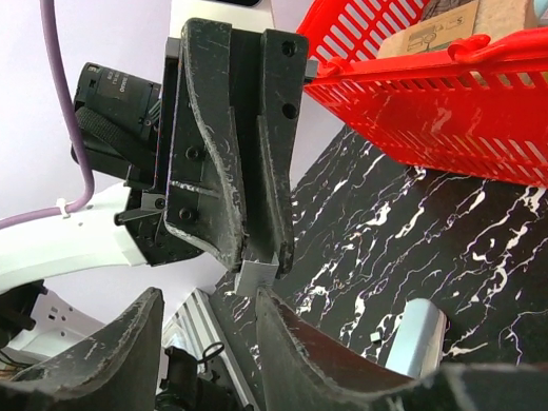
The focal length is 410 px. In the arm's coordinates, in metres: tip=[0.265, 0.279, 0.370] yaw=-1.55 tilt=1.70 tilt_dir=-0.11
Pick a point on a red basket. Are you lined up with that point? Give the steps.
Red basket: pixel (463, 109)
Spot straight below the gripper: below the picture
Offset right in the picture ≈ 0.128 m
Offset up in the picture ≈ 0.248 m
Picture right, in the arm's axes = (cos(yaw), sin(yaw)) = (cos(-1.55), sin(-1.55)) = (0.021, -1.000)
Picture up, in the arm's axes = (-sin(yaw), cos(yaw)) = (1.000, 0.021)
Move = offset right × picture right + offset up × picture up = 0.128 × (0.021, -1.000) + 0.248 × (1.000, 0.021) = (0.251, -0.123) m
Target = tip + move = (0.265, 0.279) + (0.251, -0.123) = (0.516, 0.156) m
Distance to move = √(0.251² + (-0.123)²) = 0.280 m
Lined up (within 0.02 m)? 0.280 ≥ 0.02, so no
